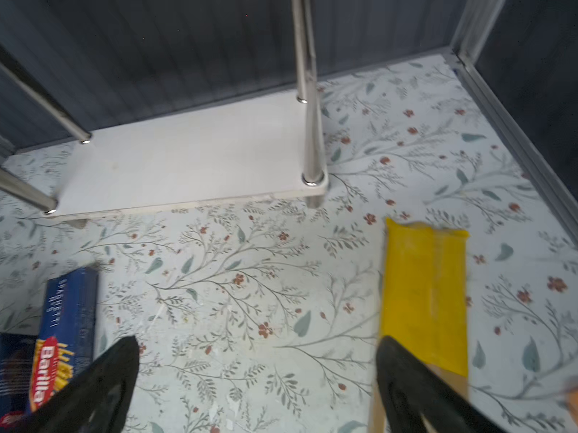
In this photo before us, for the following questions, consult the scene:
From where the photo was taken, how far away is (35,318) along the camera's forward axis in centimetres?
35.8

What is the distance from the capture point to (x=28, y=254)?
1.379 feet

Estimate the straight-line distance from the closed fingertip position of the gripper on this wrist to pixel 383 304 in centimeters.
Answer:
24.3

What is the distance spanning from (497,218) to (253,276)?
32.9 centimetres

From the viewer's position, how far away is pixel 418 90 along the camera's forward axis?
0.477 metres

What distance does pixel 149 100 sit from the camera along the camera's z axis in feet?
1.842

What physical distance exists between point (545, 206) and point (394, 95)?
0.267 meters

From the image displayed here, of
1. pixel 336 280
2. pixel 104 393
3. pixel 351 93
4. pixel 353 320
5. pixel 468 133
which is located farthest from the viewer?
pixel 351 93

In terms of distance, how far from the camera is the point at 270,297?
13.22 inches

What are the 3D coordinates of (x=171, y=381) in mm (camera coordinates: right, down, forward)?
(-153, 200, 300)

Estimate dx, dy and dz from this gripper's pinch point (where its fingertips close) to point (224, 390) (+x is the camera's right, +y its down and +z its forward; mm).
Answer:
(-65, 150, 197)

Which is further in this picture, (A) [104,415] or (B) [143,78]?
(B) [143,78]

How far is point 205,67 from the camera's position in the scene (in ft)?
1.688

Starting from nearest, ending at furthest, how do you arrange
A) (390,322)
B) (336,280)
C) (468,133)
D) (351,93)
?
1. (390,322)
2. (336,280)
3. (468,133)
4. (351,93)

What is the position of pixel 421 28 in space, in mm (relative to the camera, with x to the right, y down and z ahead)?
(256, -349, 512)

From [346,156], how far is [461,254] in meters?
0.207

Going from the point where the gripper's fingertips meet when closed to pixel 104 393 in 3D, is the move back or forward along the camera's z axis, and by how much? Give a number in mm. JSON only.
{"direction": "back", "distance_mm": 28}

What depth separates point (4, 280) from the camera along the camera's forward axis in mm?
400

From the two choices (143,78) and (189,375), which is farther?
(143,78)

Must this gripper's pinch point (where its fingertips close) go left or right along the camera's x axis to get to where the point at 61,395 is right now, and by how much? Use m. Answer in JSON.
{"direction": "left", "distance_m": 0.045}

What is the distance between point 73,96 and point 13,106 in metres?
0.174

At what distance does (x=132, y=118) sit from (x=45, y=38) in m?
0.209

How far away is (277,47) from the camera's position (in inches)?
19.72

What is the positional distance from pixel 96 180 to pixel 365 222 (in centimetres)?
46.1

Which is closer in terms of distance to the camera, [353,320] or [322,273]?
[353,320]

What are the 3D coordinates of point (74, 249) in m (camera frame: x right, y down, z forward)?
(-0.408, 0.058, 0.412)

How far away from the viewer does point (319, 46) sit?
51.2 centimetres
